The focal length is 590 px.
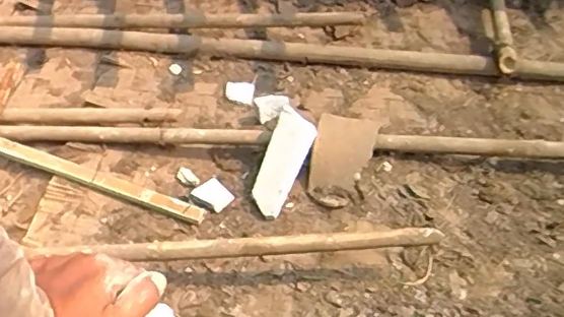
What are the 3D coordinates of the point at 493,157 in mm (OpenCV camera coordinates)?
(542, -1, 1520)

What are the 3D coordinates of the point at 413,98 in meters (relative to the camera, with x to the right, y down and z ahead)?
(0.375, -0.172, 1.694)

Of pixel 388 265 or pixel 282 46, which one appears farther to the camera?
pixel 282 46

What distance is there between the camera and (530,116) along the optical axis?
5.373 ft

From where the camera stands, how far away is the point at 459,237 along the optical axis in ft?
4.481

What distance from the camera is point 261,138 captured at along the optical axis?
1.520 m

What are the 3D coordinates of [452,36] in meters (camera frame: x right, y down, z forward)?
(0.542, -0.388, 1.882)

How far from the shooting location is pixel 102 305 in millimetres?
427

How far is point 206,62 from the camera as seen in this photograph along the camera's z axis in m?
1.767

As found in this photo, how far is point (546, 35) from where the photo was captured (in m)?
1.860

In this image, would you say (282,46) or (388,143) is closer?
(388,143)

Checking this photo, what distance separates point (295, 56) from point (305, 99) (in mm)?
151

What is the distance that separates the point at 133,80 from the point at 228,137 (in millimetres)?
401

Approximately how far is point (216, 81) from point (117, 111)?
0.993ft

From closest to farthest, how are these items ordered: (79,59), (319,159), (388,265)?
(388,265) < (319,159) < (79,59)

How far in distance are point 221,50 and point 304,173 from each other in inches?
21.24

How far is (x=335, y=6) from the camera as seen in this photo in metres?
1.948

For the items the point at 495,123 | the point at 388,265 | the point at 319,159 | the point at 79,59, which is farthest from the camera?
the point at 79,59

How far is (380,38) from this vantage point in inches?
73.72

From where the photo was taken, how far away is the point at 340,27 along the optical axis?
174.6cm

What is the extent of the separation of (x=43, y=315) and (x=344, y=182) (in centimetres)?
109.9

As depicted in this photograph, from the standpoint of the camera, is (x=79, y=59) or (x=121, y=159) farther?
(x=79, y=59)

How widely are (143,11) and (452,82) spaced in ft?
3.367
